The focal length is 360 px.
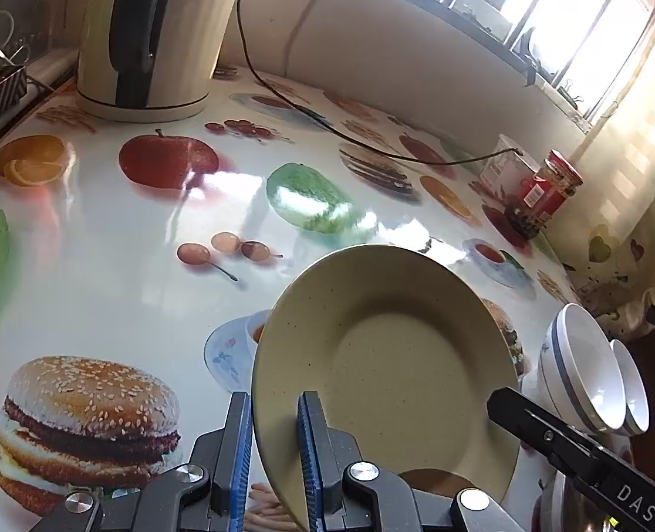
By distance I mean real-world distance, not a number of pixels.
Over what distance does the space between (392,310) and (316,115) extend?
34.9 cm

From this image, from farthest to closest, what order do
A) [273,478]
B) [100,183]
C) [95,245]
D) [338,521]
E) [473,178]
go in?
[473,178], [100,183], [95,245], [273,478], [338,521]

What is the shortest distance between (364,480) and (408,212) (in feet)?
1.033

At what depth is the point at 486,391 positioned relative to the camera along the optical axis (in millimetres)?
167

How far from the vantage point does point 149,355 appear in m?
0.159

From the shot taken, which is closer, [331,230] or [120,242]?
[120,242]

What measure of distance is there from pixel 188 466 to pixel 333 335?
0.273ft

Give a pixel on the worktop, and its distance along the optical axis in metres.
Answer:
[110,247], 0.188 metres

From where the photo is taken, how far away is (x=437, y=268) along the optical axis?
7.05 inches

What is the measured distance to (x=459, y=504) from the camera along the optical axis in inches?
2.43

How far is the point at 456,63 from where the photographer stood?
0.509 metres

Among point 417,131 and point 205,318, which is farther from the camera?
point 417,131

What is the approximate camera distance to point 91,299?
0.531ft

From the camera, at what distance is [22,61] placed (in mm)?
284

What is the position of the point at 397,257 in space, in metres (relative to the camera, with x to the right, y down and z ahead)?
(0.034, -0.004, 0.170)

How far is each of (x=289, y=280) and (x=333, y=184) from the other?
135 millimetres

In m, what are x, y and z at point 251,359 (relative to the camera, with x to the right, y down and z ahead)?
(-0.040, 0.049, 0.183)

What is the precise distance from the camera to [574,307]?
253 mm
